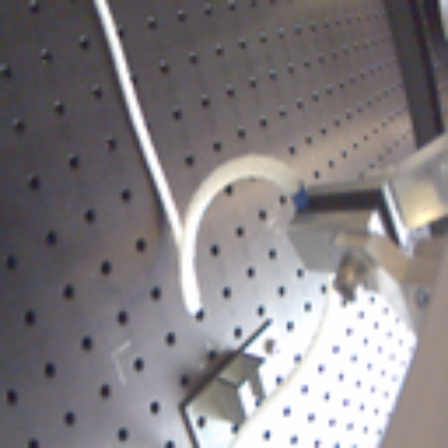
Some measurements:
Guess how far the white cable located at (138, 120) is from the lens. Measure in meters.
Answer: 0.211
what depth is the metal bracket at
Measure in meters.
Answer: 0.244
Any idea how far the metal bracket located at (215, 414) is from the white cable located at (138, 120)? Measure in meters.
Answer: 0.156
